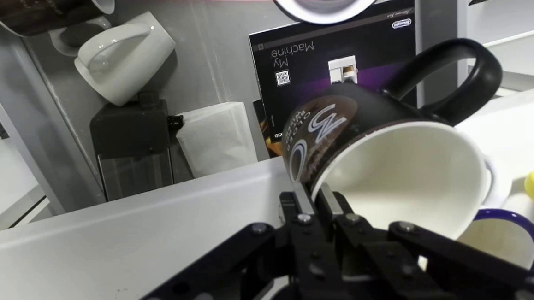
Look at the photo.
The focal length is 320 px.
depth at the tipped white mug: 13.9 inches
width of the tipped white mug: 4.1 inches
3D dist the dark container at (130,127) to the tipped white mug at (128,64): 2.8 inches
